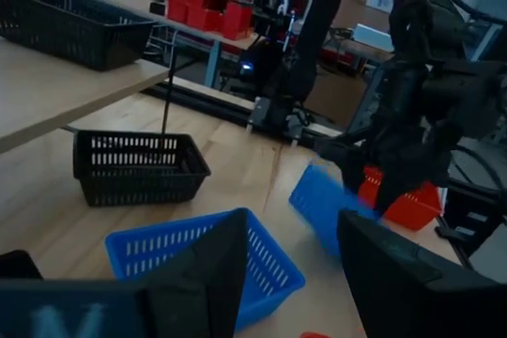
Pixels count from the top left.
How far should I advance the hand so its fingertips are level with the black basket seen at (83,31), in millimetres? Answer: 240mm
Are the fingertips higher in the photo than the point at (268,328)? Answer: yes
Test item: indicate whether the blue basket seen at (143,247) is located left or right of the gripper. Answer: left
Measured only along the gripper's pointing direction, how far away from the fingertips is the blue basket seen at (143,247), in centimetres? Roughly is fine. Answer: 15cm
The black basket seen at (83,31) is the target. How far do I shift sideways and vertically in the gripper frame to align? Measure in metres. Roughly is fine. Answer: left 0.20m, up 0.09m
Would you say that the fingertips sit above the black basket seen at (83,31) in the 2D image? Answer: no
